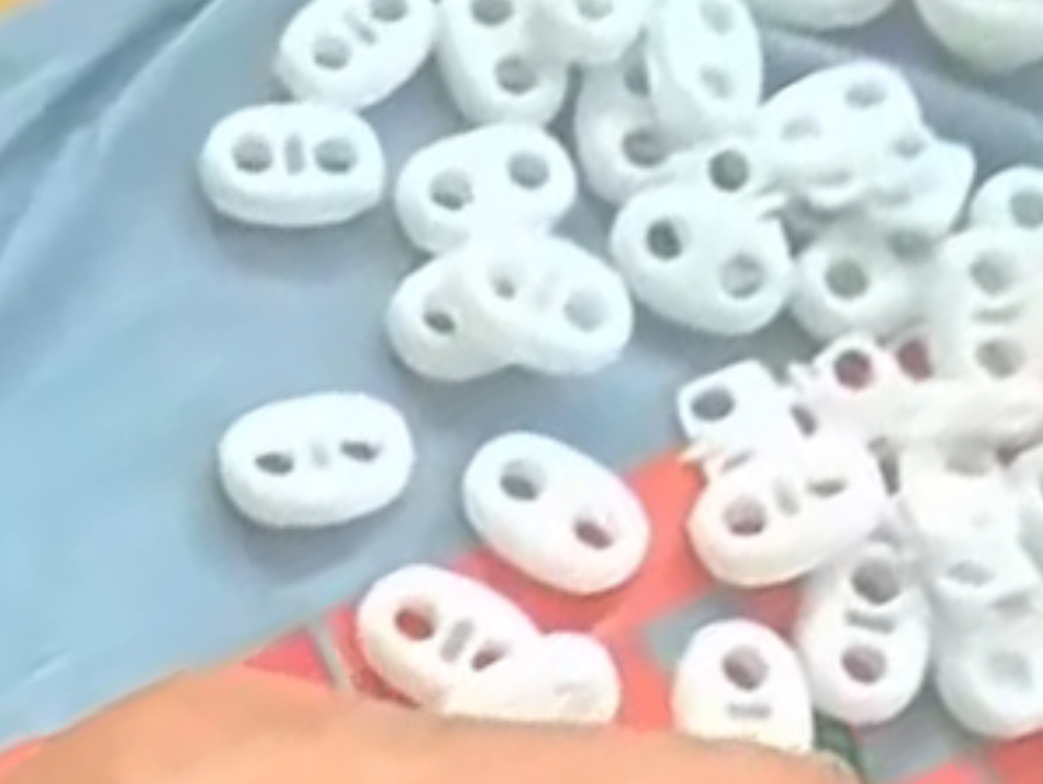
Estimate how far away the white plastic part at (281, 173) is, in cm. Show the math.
Edges: (198, 165), (386, 166)
Actual span ≈ 2.3 cm
Apparent span = √((386 - 198)² + (166 - 165)²) = 188 px
Focal length ≈ 2340 px
Distance = focal length × actual span / apparent span = 2340 × 2.3 / 188 = 28.6 cm
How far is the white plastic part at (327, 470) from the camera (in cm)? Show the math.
Edges: (216, 462), (415, 462)
Actual span ≈ 2.4 cm
Apparent span = 415 - 216 = 199 px
Distance = focal length × actual span / apparent span = 2340 × 2.4 / 199 = 28.2 cm
